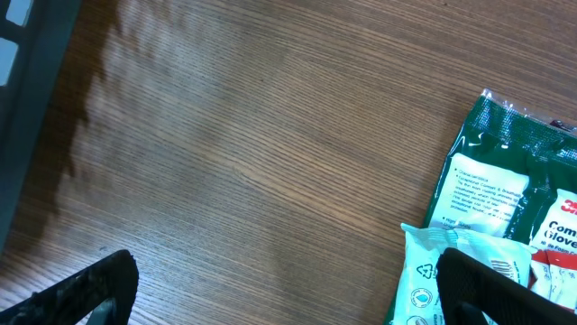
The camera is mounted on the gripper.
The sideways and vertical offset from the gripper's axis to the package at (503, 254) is 0.137 m right and 0.061 m down.
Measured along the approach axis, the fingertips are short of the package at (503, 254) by 0.070 m.
